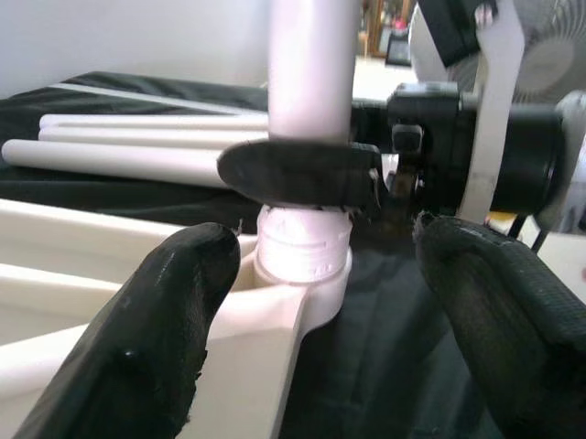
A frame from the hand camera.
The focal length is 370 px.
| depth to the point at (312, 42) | 138 mm |
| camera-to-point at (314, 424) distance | 175 mm |
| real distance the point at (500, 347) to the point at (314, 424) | 134 mm |
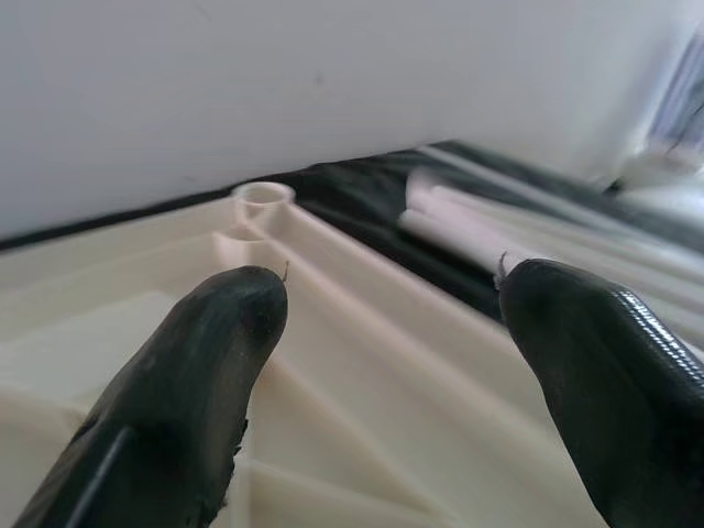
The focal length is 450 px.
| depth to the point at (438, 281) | 376 mm |
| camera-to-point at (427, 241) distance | 439 mm |
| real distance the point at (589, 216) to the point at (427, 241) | 222 mm |
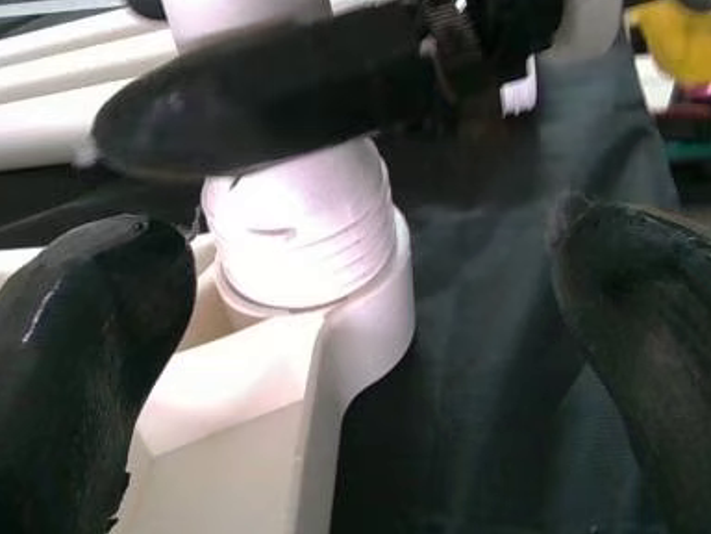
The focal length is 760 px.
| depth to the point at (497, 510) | 185 mm |
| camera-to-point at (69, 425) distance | 65 mm |
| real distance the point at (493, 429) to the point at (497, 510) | 23 mm |
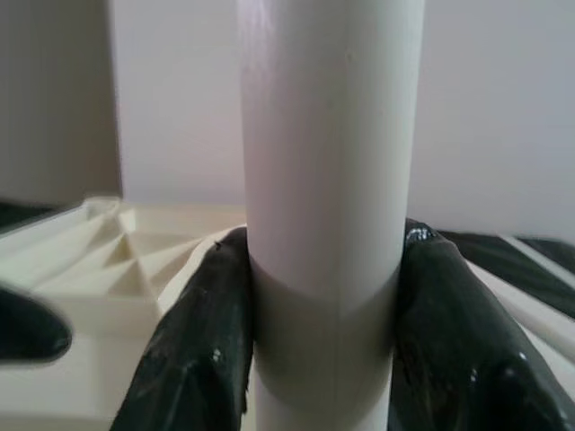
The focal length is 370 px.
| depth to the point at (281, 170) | 65 mm |
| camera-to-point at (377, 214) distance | 65 mm |
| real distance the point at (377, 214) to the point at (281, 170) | 19 mm |
